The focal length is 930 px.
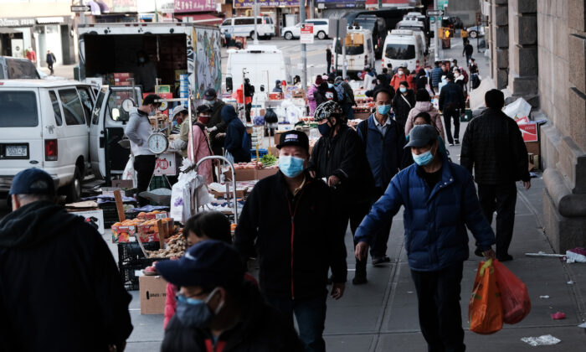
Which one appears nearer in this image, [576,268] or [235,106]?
[576,268]

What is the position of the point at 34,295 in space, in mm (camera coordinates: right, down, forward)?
(-1227, 567, 4410)

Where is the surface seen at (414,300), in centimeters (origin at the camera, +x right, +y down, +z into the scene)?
(113, 115, 859)

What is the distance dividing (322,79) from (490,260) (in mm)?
19102

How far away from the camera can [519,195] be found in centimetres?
1388

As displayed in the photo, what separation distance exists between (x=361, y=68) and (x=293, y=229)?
45179mm

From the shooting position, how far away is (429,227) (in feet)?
20.2

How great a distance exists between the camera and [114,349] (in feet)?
15.6

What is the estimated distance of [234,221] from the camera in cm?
988

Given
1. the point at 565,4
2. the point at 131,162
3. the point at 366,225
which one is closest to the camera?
the point at 366,225

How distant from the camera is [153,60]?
2517 cm

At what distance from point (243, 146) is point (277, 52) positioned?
54.5ft

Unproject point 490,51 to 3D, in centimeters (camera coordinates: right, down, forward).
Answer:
(568, -357, 2664)

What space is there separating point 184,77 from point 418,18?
56395 mm

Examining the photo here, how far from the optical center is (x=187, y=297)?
10.2 feet

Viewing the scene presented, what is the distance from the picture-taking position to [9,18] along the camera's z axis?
188 ft

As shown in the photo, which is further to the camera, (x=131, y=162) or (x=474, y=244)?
(x=131, y=162)

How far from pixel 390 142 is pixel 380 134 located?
0.47ft

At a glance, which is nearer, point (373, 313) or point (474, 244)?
point (373, 313)

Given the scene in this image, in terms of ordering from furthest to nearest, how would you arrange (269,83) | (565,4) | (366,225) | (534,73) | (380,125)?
(269,83)
(534,73)
(565,4)
(380,125)
(366,225)

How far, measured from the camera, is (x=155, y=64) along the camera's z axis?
25062 millimetres

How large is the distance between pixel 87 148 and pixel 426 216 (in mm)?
10535

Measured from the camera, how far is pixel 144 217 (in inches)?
423
